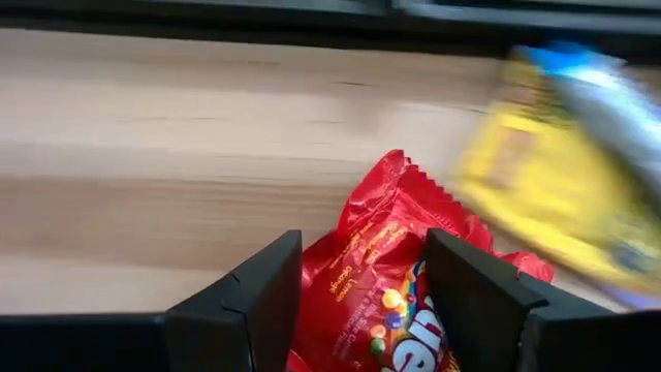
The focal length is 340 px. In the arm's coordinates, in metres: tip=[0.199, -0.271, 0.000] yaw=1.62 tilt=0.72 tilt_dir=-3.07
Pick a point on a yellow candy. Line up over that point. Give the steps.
Yellow candy: pixel (390, 300)
Going straight down, the gripper lands at: (369, 242)
Gap right in the image ≈ 0.005 m
Gap up in the image ≈ -0.018 m
Image right, in the arm's axes = (cos(yaw), sin(yaw)) = (cos(1.62), sin(1.62)) = (-0.049, 0.999)
Image up, in the arm's axes = (-sin(yaw), cos(yaw)) = (-0.999, -0.049)
Move = gap right * image right + gap up * image up = 0.005 * (-0.049, 0.999) + (-0.018) * (-0.999, -0.049) = (0.018, 0.006) m
New position = tip + move = (0.199, -0.271) + (0.018, 0.006) = (0.217, -0.265) m
Length of the move = sqrt(0.018^2 + 0.006^2) = 0.019 m
Lined up before the move (within 0.02 m)? 0.019 < 0.02, so yes
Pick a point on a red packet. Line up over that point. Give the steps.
Red packet: pixel (370, 327)
Going straight down, the gripper lands at: (369, 242)
Gap right in the image ≈ -0.001 m
Gap up in the image ≈ -0.025 m
Image right, in the arm's axes = (cos(yaw), sin(yaw)) = (cos(1.62), sin(1.62)) = (-0.049, 0.999)
Image up, in the arm's axes = (-sin(yaw), cos(yaw)) = (-0.999, -0.049)
Move = gap right * image right + gap up * image up = -0.001 * (-0.049, 0.999) + (-0.025) * (-0.999, -0.049) = (0.025, 0.000) m
New position = tip + move = (0.199, -0.271) + (0.025, 0.000) = (0.224, -0.271) m
Length of the move = sqrt(0.025^2 + 0.000^2) = 0.025 m
Lined up before the move (within 0.02 m)? 0.025 >= 0.02, so no
